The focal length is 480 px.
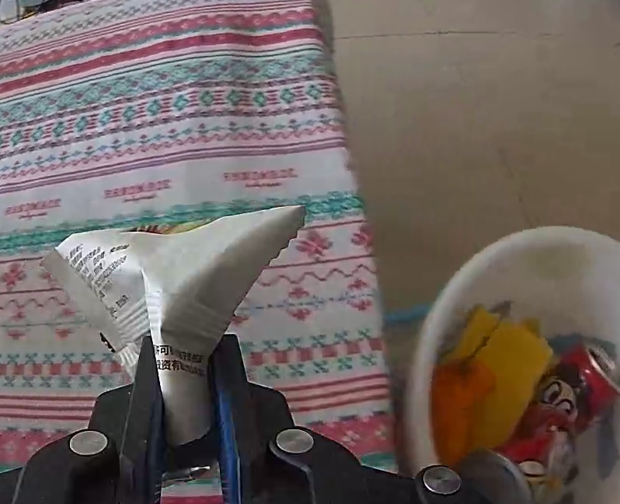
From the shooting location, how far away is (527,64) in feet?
2.625

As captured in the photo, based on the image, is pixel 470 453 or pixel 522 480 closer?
pixel 522 480

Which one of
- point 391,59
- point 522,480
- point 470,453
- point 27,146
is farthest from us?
point 391,59

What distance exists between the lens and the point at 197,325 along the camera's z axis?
0.101 m

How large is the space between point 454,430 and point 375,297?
88 millimetres

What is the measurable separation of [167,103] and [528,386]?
29.3 centimetres

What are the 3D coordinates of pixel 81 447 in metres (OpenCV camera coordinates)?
(-0.037, 0.034, 0.069)

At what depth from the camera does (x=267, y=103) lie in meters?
0.302

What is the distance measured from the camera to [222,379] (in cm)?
9.5

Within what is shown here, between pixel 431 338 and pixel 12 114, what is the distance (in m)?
0.326

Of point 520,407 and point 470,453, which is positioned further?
point 520,407

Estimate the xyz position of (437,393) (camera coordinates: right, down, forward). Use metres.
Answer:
(0.072, 0.076, 0.248)

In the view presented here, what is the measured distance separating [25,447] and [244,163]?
0.194m

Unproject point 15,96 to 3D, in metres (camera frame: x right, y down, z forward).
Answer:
(-0.228, -0.125, 0.311)

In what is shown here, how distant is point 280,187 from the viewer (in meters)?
0.265

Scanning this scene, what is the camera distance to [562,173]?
67.0cm

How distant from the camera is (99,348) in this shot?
212 mm

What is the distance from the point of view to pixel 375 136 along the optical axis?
2.314 feet

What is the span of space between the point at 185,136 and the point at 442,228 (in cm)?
43.2

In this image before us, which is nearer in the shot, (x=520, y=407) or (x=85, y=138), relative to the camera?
(x=520, y=407)

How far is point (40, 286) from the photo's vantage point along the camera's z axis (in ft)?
0.755

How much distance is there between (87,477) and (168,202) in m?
0.204

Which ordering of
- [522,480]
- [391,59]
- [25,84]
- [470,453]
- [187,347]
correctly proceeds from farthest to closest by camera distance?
[391,59] > [25,84] > [470,453] > [522,480] > [187,347]
